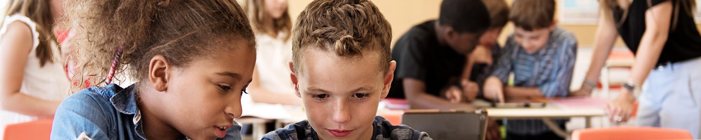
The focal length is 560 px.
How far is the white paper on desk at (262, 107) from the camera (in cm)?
265.0
